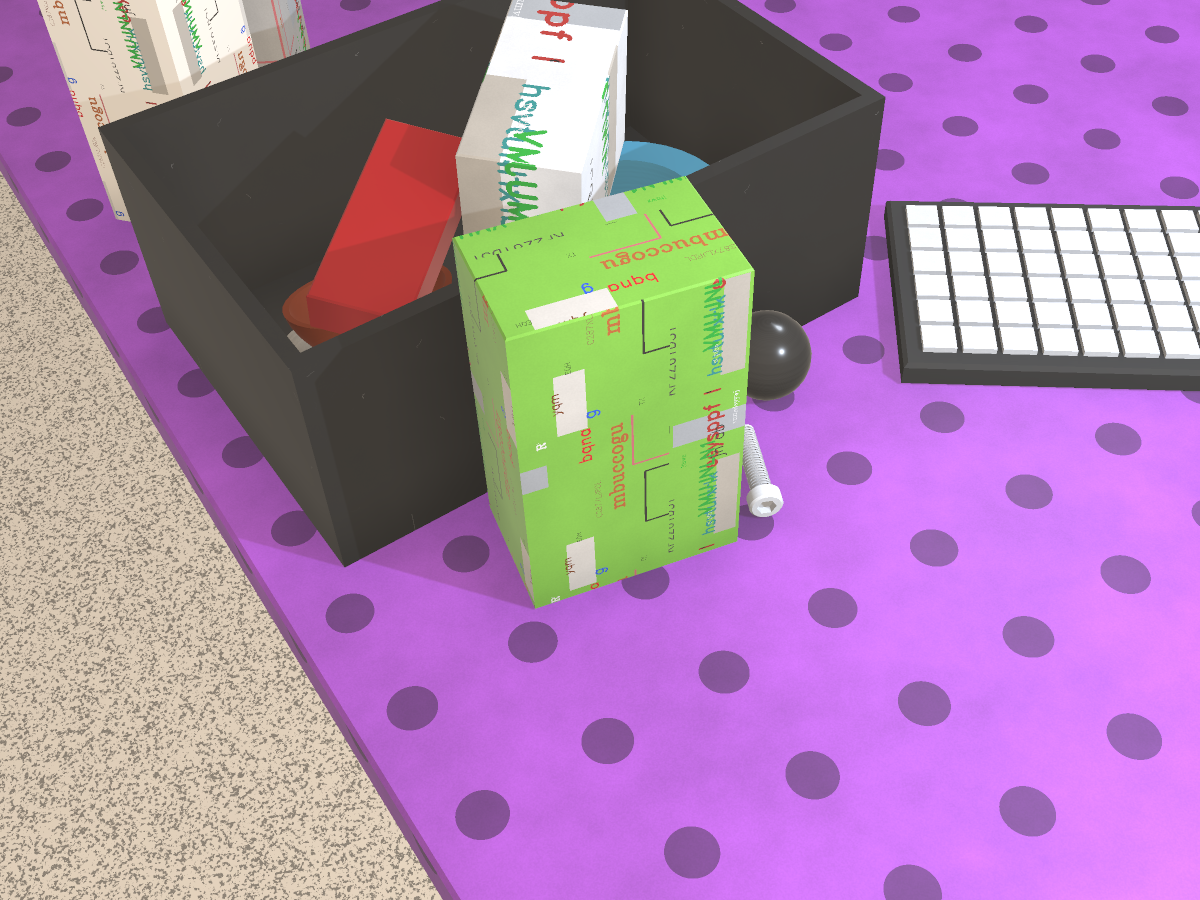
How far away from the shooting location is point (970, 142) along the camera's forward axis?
81.0cm

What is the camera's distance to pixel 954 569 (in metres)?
0.601

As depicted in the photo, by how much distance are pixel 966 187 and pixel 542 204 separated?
29.1cm

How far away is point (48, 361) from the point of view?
174.4 centimetres

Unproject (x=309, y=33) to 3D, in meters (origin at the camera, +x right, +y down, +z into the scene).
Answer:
(-0.191, -0.274, 0.915)

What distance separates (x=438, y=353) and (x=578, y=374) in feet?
0.279

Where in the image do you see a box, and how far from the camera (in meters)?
[609,383], 0.513 meters

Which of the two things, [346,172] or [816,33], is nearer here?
[346,172]

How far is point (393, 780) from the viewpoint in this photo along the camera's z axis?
0.541 metres

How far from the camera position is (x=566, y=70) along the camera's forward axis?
24.65 inches

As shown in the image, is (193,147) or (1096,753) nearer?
(1096,753)

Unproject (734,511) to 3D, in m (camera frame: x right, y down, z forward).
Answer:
(0.058, 0.026, 0.598)

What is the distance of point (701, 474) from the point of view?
0.572 m

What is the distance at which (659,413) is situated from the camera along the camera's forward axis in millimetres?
535

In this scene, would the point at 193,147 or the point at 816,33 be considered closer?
the point at 193,147

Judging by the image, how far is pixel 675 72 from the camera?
759mm

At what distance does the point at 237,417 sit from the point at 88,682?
2.815 feet

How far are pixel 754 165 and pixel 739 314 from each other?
4.83 inches
